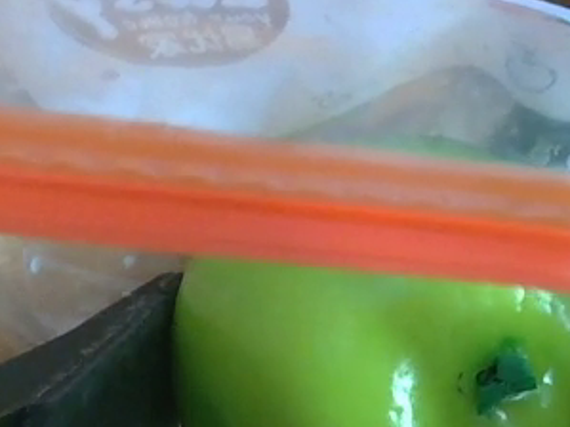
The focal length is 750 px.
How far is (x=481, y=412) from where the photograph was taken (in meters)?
0.097

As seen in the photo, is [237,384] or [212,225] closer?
[212,225]

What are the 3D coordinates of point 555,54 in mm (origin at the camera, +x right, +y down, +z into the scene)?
(40, -24, 106)

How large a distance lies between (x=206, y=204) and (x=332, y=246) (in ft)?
0.046

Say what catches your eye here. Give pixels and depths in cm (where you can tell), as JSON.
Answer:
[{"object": "zip-top bag", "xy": [161, 16]}, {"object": "green fruit", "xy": [399, 395], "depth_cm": 9.6}]

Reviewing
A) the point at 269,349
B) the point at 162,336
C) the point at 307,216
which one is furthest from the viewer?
the point at 162,336

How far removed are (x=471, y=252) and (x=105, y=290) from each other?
0.088 m

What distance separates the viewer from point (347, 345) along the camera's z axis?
98 mm

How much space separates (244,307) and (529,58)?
55 mm

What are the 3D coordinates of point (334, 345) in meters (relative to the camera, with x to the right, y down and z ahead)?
(0.007, 0.017, 0.098)

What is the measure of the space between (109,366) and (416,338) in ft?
0.141

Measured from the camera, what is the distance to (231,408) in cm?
10.7

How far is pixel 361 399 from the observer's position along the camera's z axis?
9.6cm

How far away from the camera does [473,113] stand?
4.21 inches

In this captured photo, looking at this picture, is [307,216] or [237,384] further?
[237,384]

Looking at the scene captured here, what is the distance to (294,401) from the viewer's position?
10.0 cm

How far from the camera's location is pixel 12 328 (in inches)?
5.42

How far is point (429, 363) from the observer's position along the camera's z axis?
0.096 metres
